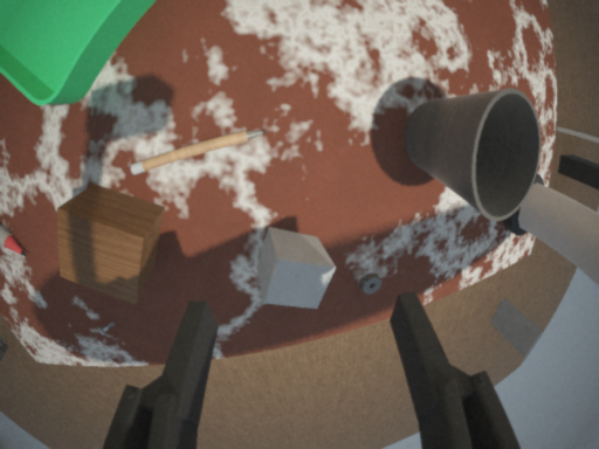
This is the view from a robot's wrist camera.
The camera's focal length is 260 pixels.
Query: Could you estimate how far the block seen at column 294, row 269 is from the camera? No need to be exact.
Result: Approx. 16 centimetres.
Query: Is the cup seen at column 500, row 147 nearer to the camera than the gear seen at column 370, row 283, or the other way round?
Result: The cup.
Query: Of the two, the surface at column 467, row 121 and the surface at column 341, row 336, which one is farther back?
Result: The surface at column 341, row 336.
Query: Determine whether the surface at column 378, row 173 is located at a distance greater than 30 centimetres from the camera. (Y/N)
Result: N.
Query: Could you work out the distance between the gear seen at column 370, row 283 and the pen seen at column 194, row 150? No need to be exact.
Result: Approx. 19 centimetres.
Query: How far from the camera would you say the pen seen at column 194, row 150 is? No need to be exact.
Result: Approx. 16 centimetres.
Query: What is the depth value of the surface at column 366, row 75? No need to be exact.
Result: Approx. 17 centimetres.
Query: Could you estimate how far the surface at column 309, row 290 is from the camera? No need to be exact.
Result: Approx. 17 centimetres.
